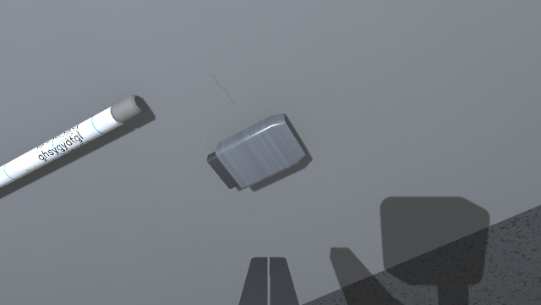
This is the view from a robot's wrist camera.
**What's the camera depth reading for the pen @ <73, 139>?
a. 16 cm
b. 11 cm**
a

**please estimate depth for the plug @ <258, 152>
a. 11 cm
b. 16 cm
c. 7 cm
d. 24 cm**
b

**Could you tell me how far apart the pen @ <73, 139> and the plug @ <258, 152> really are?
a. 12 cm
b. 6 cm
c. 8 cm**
c

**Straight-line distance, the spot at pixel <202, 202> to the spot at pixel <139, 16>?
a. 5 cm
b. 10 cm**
b

